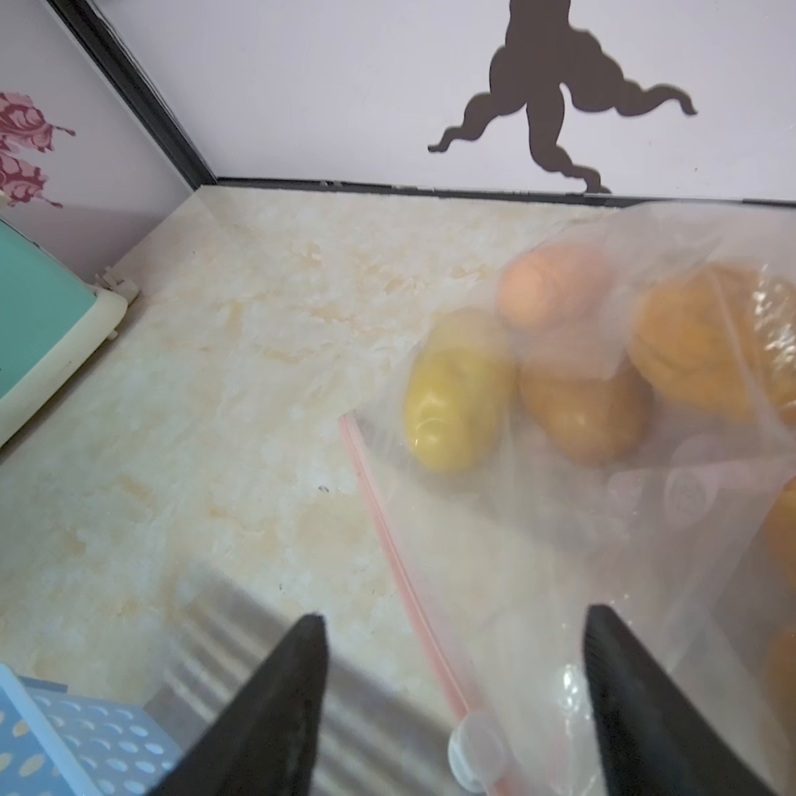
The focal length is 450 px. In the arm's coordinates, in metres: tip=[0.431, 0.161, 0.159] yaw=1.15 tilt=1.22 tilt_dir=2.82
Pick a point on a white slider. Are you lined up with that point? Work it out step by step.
White slider: pixel (471, 748)
Going straight down, the gripper lands at: (543, 730)
Offset right in the image: about -0.031 m
Offset up in the image: about -0.006 m
Image right, in the arm's axes = (cos(yaw), sin(yaw)) = (cos(1.15), sin(1.15)) = (0.408, 0.913)
Image up, in the arm's axes = (-sin(yaw), cos(yaw)) = (-0.913, 0.408)
Move = offset right * image right + offset up * image up = -0.031 * (0.408, 0.913) + (-0.006) * (-0.913, 0.408) = (-0.007, -0.031) m
Target = tip + move = (0.431, 0.161) + (-0.007, -0.031) = (0.424, 0.130) m
Length of the move = sqrt((-0.007)^2 + (-0.031)^2) = 0.032 m
Lined up (within 0.02 m)? 0.032 >= 0.02, so no
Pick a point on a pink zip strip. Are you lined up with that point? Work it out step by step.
Pink zip strip: pixel (404, 587)
Going straight down, the gripper lands at: (543, 730)
Offset right in the image: about -0.068 m
Offset up in the image: about 0.061 m
Image right, in the arm's axes = (cos(yaw), sin(yaw)) = (cos(1.15), sin(1.15)) = (0.408, 0.913)
Image up, in the arm's axes = (-sin(yaw), cos(yaw)) = (-0.913, 0.408)
Move = offset right * image right + offset up * image up = -0.068 * (0.408, 0.913) + 0.061 * (-0.913, 0.408) = (-0.083, -0.037) m
Target = tip + move = (0.431, 0.161) + (-0.083, -0.037) = (0.348, 0.124) m
Length of the move = sqrt((-0.083)^2 + (-0.037)^2) = 0.091 m
Lined up (within 0.02 m)? 0.091 >= 0.02, so no
